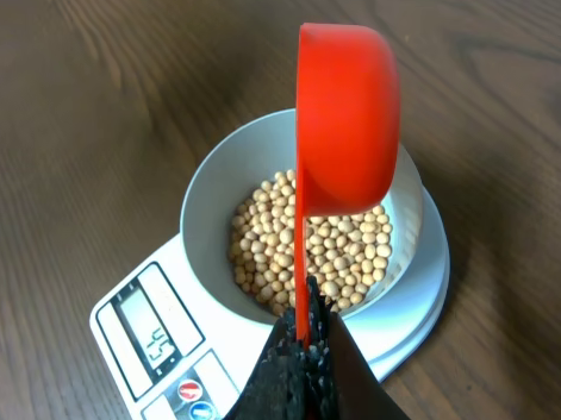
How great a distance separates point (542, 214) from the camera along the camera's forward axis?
0.24m

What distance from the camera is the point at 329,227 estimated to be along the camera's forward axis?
0.21 m

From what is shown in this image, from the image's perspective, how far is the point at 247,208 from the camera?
0.23 m

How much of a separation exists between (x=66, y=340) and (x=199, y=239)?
0.488 ft

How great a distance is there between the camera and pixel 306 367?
73 mm

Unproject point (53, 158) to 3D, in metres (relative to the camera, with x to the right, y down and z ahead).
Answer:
(-0.208, -0.047, 0.361)

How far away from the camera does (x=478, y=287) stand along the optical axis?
22.9cm

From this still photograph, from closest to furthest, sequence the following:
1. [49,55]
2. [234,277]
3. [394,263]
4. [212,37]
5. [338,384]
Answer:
[338,384] → [394,263] → [234,277] → [212,37] → [49,55]

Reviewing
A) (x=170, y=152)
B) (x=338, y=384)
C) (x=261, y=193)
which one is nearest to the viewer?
(x=338, y=384)

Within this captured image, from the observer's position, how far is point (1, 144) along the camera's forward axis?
0.39 meters

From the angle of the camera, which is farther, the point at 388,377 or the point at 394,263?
the point at 388,377

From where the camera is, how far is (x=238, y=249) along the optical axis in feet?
0.73

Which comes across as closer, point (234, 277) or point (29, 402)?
point (234, 277)

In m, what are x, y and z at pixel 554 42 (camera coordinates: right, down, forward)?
(0.222, -0.136, 0.300)

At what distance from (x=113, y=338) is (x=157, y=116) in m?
0.20

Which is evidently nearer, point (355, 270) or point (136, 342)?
point (355, 270)

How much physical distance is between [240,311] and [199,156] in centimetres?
18.0

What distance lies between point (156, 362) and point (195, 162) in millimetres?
157

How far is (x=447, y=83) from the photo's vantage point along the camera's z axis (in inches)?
11.96

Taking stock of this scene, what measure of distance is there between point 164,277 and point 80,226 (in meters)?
0.11

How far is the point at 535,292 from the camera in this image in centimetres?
22.1

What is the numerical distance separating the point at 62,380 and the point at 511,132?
1.167ft

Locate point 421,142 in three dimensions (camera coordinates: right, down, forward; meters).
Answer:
(0.106, -0.051, 0.285)
